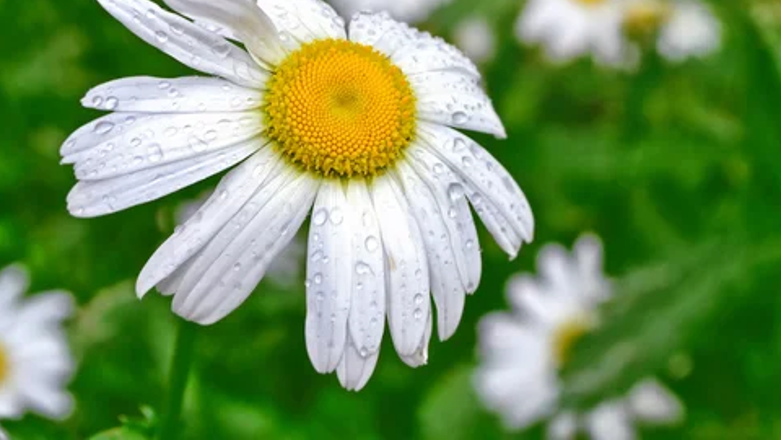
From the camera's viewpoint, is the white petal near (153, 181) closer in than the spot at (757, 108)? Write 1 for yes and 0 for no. 1
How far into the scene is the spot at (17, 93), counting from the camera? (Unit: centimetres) 42.3
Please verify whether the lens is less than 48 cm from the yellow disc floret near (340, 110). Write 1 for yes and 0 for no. 1
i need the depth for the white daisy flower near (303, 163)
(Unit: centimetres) 20.4
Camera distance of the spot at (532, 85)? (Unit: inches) 18.8
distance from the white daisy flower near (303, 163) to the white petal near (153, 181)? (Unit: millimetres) 19
